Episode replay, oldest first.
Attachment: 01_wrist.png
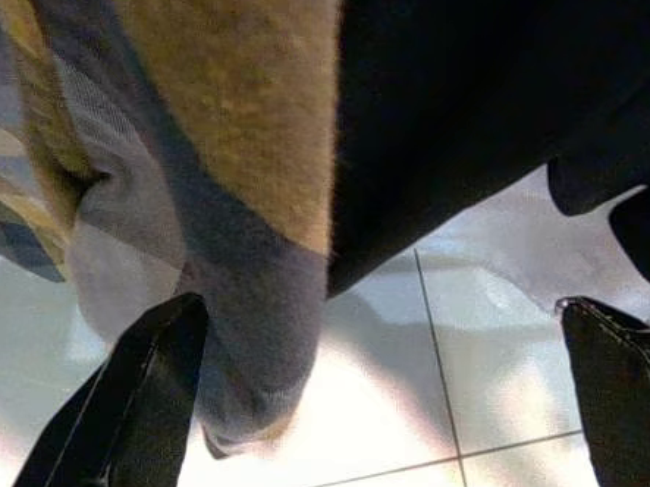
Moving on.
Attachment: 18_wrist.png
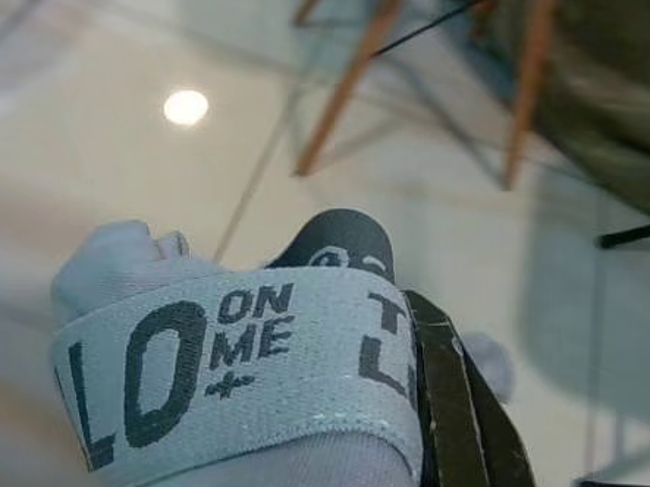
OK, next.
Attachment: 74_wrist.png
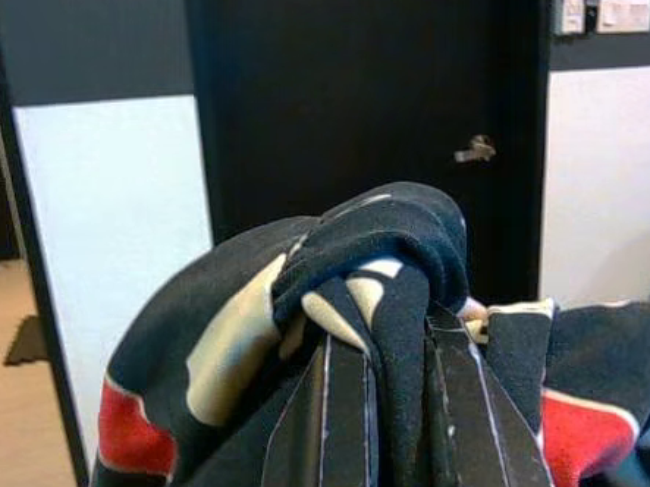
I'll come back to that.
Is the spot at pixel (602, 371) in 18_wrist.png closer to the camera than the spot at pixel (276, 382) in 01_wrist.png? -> no
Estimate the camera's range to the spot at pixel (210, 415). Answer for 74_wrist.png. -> around 10.4 cm
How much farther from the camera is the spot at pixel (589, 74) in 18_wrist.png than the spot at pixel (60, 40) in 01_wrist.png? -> 80.9 cm
